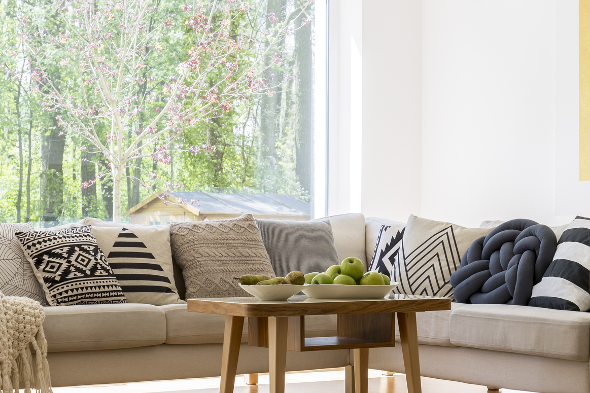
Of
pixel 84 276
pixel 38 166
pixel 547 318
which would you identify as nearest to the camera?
pixel 547 318

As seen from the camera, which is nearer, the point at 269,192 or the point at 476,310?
the point at 476,310

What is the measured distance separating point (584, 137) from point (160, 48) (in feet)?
7.84

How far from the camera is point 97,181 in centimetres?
623

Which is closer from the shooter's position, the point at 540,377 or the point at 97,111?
the point at 540,377

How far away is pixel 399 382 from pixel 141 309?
60.8 inches

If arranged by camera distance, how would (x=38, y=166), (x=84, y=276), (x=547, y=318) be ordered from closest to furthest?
1. (x=547, y=318)
2. (x=84, y=276)
3. (x=38, y=166)

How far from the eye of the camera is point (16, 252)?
486cm

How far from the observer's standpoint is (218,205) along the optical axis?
654 cm

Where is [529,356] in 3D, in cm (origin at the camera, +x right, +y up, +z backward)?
(86, -59, -414)

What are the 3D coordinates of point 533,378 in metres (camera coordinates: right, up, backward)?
(0.87, -0.66, -4.10)

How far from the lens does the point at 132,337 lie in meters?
4.45

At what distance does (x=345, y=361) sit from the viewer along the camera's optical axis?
5.09m

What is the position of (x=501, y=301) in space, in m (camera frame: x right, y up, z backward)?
(0.85, -0.43, -4.66)

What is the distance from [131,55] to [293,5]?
3.59 ft

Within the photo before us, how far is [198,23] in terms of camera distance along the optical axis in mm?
6572

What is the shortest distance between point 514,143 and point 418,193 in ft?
2.67

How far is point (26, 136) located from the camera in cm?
608

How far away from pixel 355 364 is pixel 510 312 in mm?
625

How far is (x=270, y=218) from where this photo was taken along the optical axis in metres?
5.72

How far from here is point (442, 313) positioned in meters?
4.50

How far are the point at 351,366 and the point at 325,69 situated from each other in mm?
2535
